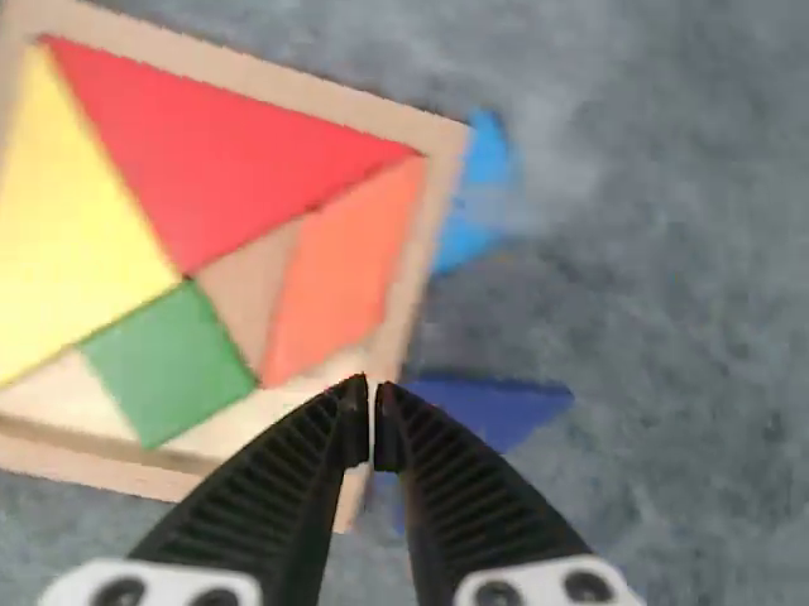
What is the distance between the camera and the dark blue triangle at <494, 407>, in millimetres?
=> 168 mm.
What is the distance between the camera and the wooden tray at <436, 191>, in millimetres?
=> 156 mm.
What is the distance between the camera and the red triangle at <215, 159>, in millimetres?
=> 150 mm.
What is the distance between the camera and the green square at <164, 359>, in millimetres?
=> 154 mm.
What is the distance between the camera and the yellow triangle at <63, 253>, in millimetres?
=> 151 mm.
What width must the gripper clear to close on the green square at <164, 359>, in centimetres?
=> 3.6 cm.
